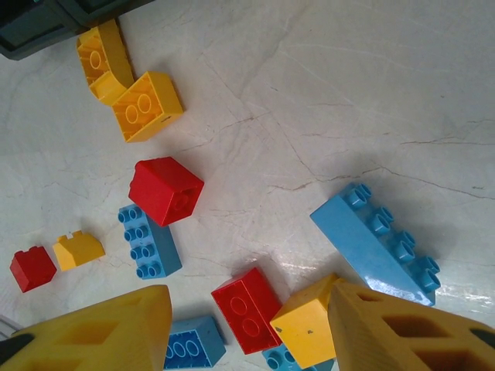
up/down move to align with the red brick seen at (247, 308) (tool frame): 88 millimeters down
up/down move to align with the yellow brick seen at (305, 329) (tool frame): 72 millimeters down
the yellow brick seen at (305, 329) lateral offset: 32 millimeters to the right
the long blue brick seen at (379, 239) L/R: Right
